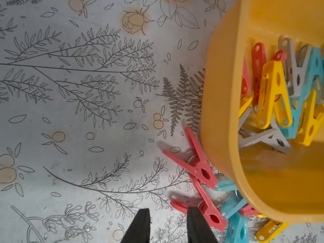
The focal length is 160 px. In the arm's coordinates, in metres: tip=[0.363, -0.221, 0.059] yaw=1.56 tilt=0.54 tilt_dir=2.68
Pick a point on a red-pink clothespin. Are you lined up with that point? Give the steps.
Red-pink clothespin: at (206, 208)
Where the gripper would land: (151, 185)
Error right in the image ~ 0.049 m
Error up in the image ~ -0.020 m
Image right, in the arm's axes = (cos(yaw), sin(yaw)) = (cos(1.56), sin(1.56)) = (0.011, 1.000)
Image up, in the arm's axes = (-sin(yaw), cos(yaw)) = (-1.000, 0.011)
Move = error right * image right + error up * image up = 0.049 * (0.011, 1.000) + (-0.020) * (-1.000, 0.011) = (0.021, 0.049) m
Goal = tip + move = (0.363, -0.221) + (0.021, 0.049) = (0.384, -0.172) m
Distance to move = sqrt(0.021**2 + 0.049**2) = 0.053 m
Lined up (within 0.02 m)? 0.053 >= 0.02, so no
